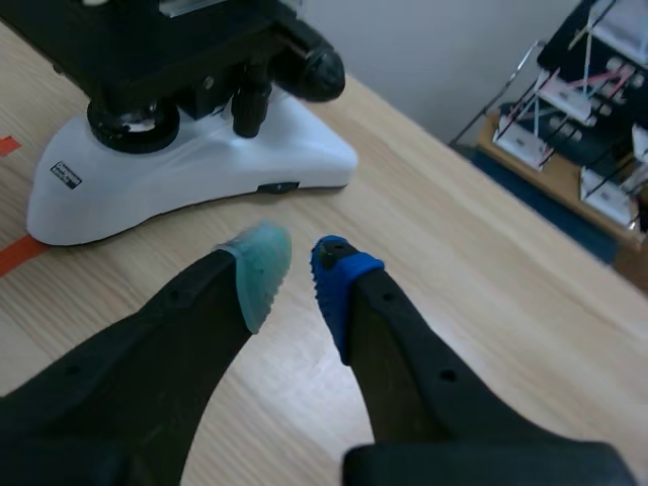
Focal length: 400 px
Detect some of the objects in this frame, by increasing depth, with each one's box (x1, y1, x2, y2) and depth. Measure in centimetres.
- red tape: [0, 235, 49, 277], 30.6 cm
- red tape: [0, 136, 21, 157], 34.6 cm

